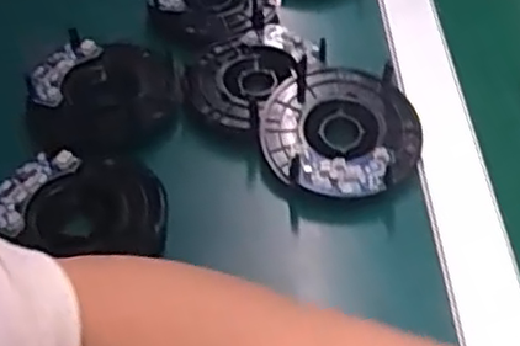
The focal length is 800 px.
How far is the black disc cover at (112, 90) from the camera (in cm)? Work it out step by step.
Edges: (27, 90), (179, 90)
Real span ≈ 10.2 cm
Span in the image = 179 - 27 = 152 px
Depth = focal length * real span / span in the image = 800 * 10.2 / 152 = 53.7 cm
